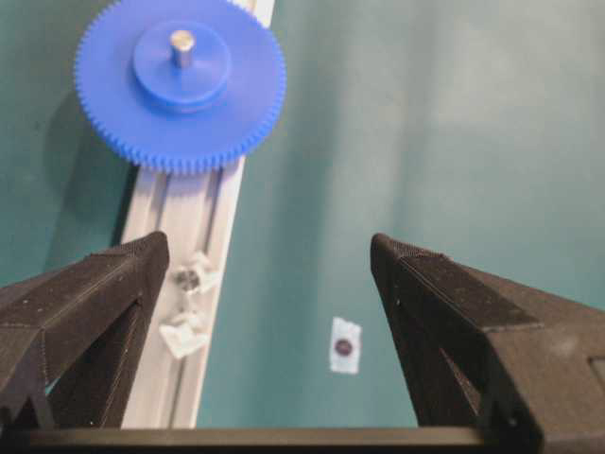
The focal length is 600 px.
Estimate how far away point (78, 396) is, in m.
0.126
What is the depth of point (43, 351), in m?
0.093
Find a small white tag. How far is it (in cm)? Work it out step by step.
Position in the image: (345, 344)
Endpoints: (343, 373), (348, 322)
Size in the image = √((348 - 343)² + (373 - 322)²) = 51 px
True size ≈ 3.0 cm
Distance from the camera = focal length · true size / size in the image = 600 · 3.0 / 51 = 35.3 cm
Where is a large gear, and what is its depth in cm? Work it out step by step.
Position in the image: (177, 117)
Endpoints: (76, 87), (285, 87)
Size in the image = 285 - 76 = 209 px
True size ≈ 11.5 cm
Distance from the camera = focal length · true size / size in the image = 600 · 11.5 / 209 = 33.0 cm
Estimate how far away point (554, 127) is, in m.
0.441
